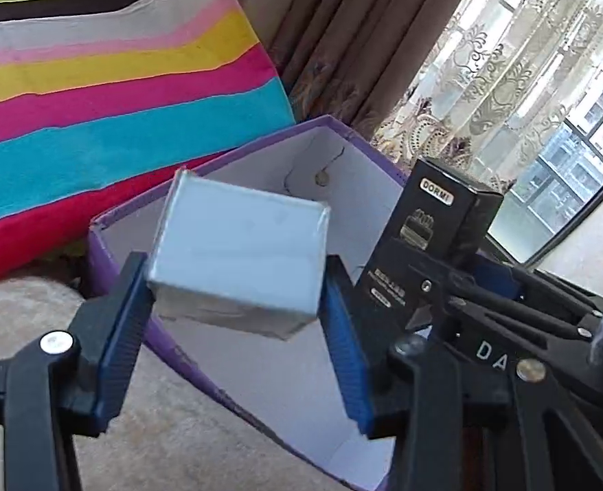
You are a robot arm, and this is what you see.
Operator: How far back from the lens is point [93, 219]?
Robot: 9.1 inches
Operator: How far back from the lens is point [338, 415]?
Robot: 14.5 inches
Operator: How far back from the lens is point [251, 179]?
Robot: 16.2 inches
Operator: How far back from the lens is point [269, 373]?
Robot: 14.1 inches
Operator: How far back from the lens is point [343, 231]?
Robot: 20.0 inches
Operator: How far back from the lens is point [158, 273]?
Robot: 4.0 inches
